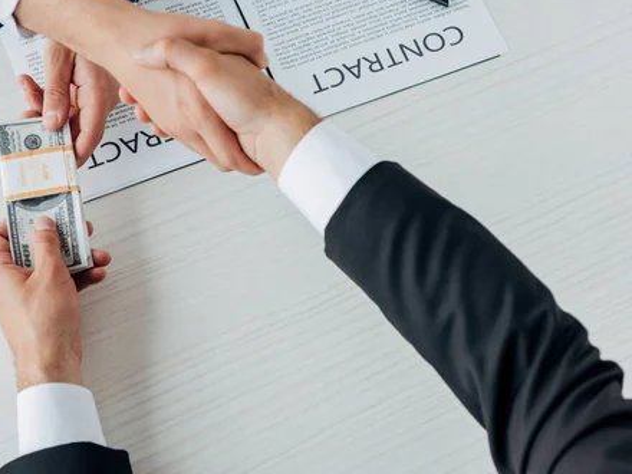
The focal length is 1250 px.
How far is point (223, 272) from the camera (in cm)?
111.9
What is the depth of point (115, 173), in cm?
115.5
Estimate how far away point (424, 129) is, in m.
1.17
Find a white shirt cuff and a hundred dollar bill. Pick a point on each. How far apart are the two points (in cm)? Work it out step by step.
White shirt cuff: pixel (323, 173), depth ≈ 102.6 cm
Hundred dollar bill: pixel (42, 190), depth ≈ 111.1 cm
Difference across the image ≈ 24.2 cm
Depth difference = 111.1 − 102.6 = 8.5 cm
Straight-line distance = √(difference across the image² + depth difference²) = √(24.2² + 8.5²) = 25.6 cm
